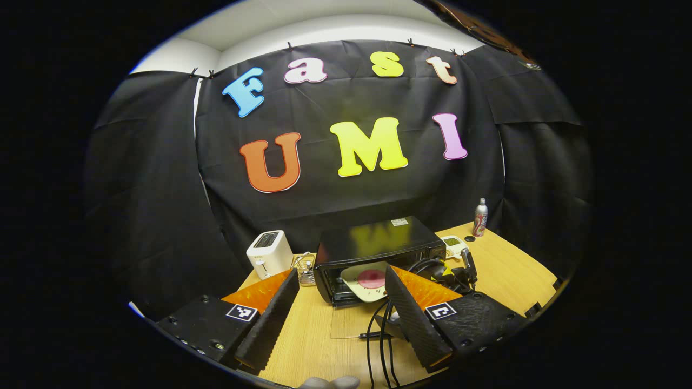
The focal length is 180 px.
(1) So which is further, the black electric oven at (378, 246) or the can at (480, 217)? Return JSON.
Solution: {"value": "can"}
(2) what is distance between the white toaster at (269, 253) and the black electric oven at (378, 246)
(Unit: centimetres) Return JSON.
Solution: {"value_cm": 34.7}
(3) Camera distance of the white toaster at (269, 253), in centimetres? Return JSON.
Solution: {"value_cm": 49.7}
(4) how far the compartment tray at (453, 246) from the can at (480, 217)
(Unit: centimetres) Return JSON.
Solution: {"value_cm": 17.6}
(5) What distance separates the compartment tray at (453, 246) from the camera, in centimetres? Return JSON.
Solution: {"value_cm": 53.1}
